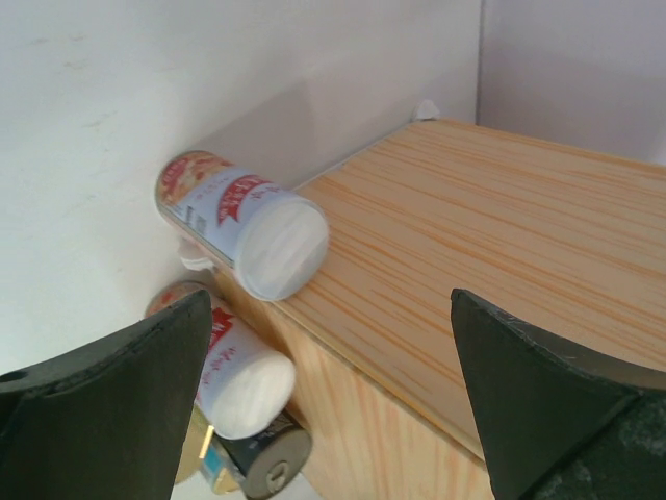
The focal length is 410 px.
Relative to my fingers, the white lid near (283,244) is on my left.
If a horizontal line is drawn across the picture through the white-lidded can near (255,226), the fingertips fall below it.
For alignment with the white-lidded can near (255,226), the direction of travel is left.
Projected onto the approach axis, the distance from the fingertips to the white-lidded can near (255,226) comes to 7.2 cm.
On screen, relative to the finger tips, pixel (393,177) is higher.
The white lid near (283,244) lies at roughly 23.7 cm from the camera.
